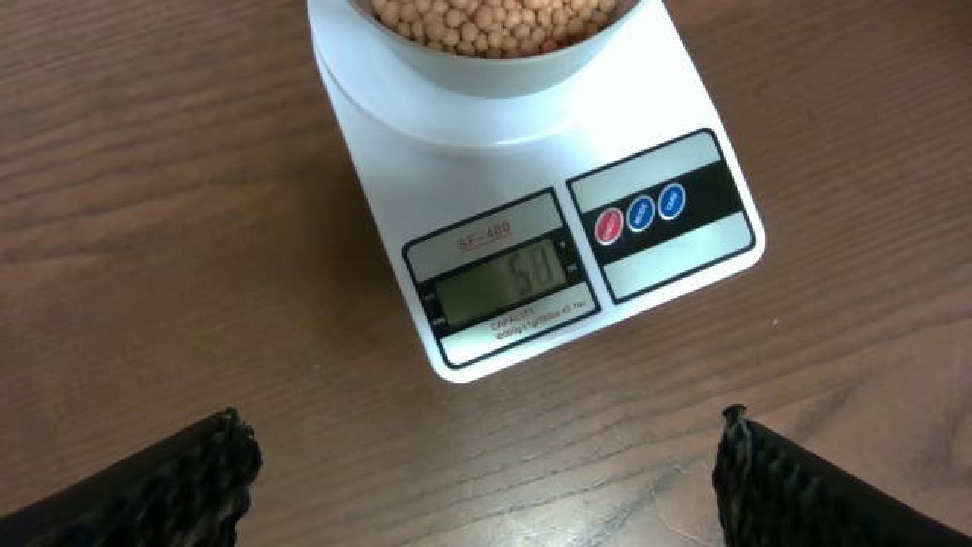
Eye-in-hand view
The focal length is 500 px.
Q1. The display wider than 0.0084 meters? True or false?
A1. True.

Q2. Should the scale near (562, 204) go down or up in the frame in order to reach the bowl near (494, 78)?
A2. Up.

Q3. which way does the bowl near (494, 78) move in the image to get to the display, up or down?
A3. Down.

